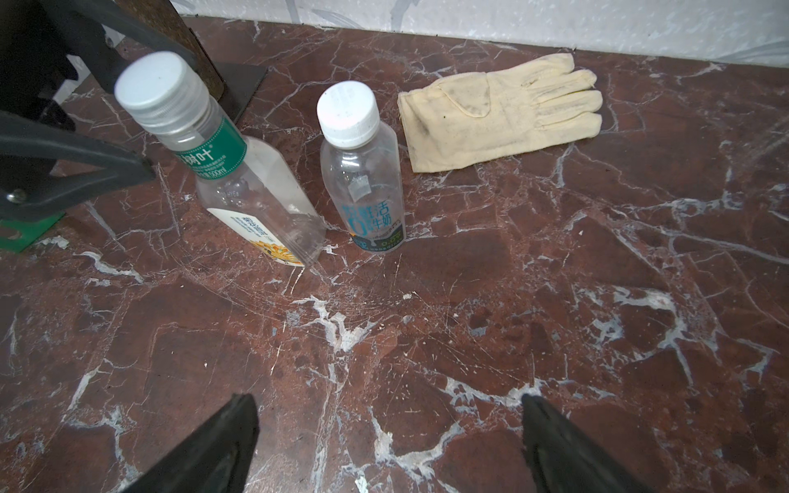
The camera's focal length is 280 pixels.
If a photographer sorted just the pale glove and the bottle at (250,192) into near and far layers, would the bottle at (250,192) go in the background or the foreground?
The foreground.
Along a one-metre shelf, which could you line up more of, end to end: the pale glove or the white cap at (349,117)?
The white cap.
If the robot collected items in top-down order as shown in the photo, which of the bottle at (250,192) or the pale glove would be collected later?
The bottle.
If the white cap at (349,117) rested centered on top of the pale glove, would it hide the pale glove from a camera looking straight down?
No.
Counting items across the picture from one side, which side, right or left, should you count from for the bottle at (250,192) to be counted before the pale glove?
Left.
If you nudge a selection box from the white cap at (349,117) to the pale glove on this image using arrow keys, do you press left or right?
Right.
